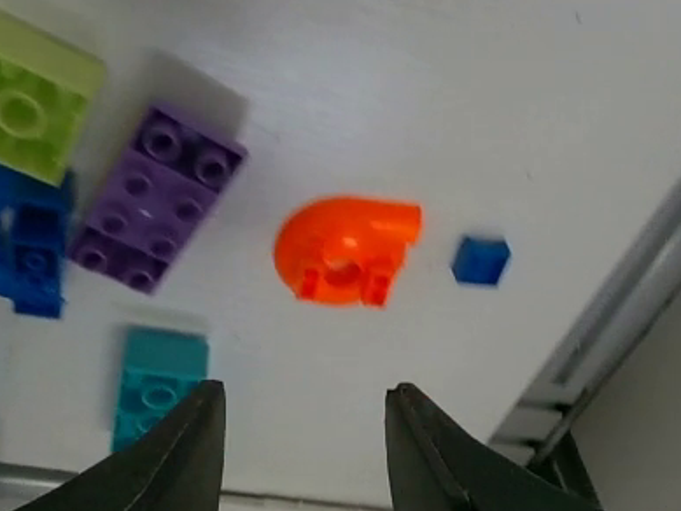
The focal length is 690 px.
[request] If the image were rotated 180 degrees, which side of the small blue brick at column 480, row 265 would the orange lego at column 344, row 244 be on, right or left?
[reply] right
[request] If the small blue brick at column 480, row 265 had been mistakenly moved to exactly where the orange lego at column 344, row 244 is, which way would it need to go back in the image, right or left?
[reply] right
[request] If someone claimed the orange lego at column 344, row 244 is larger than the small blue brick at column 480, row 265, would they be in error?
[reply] no
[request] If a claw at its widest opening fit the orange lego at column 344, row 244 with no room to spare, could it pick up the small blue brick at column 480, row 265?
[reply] yes
